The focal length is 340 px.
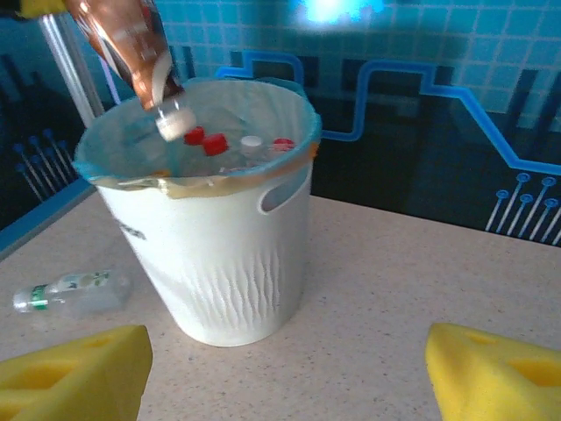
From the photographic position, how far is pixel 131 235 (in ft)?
1.20

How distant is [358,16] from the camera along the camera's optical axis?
0.52 metres

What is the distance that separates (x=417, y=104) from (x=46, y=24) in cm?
77.2

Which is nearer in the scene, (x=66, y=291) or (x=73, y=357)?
(x=73, y=357)

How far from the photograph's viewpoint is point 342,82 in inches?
23.43

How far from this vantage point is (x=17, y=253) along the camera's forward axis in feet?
2.19

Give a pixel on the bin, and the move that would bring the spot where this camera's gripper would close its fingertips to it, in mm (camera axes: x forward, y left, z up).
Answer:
(218, 254), offset (256, 65, -7)

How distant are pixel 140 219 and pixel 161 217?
0.094ft

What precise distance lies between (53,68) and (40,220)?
344 millimetres

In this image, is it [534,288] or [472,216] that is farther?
[472,216]

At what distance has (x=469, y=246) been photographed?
2.051ft

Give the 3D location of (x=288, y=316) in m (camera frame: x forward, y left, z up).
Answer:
(0.514, -0.010, -0.153)

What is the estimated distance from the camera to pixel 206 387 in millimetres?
453

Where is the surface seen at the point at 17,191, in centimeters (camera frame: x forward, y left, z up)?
(75.2, 58.5, 5.0)

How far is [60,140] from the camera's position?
81.6 centimetres

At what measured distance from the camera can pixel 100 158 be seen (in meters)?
0.38

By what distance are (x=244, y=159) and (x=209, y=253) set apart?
17.1 cm

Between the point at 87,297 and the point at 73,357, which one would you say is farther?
the point at 87,297
